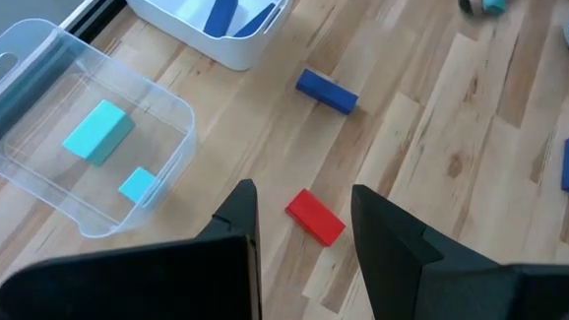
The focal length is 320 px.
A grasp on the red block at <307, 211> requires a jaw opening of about 3.1 cm.
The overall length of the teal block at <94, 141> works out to 5.9 cm.
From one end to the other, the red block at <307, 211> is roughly 6.0 cm.
